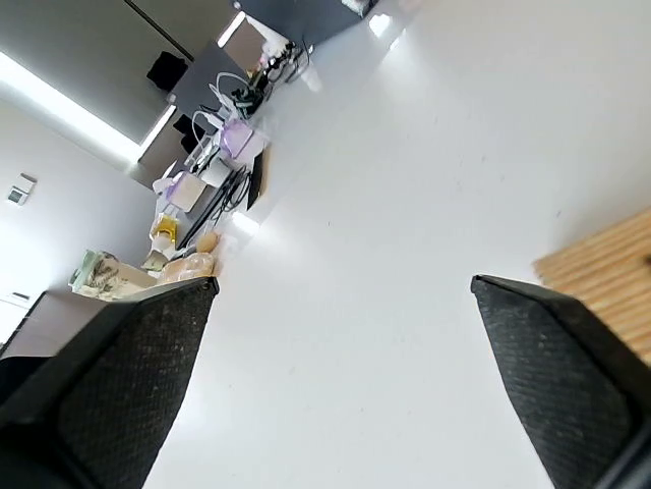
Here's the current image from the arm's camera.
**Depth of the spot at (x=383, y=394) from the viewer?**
Somewhere near 18.5 cm.

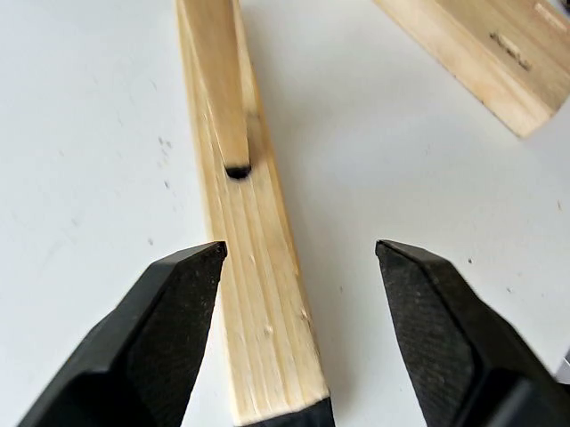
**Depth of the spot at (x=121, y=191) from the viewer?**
Somewhere near 13.7 cm.

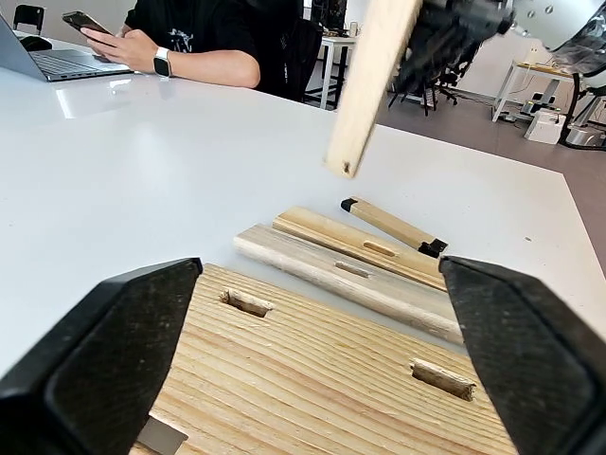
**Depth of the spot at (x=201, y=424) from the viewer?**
Somewhere near 14.4 cm.

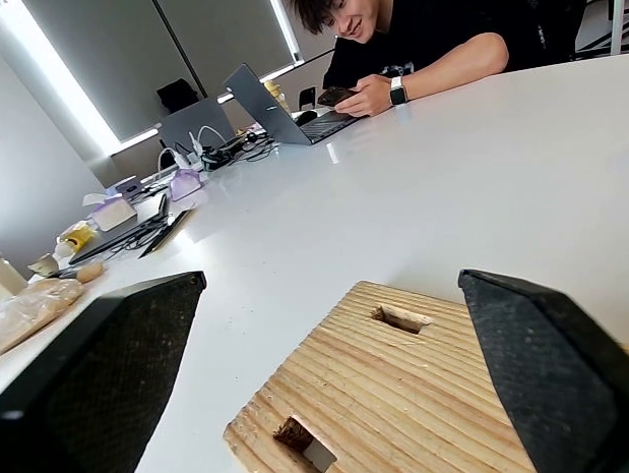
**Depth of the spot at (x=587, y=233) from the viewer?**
Somewhere near 21.1 cm.

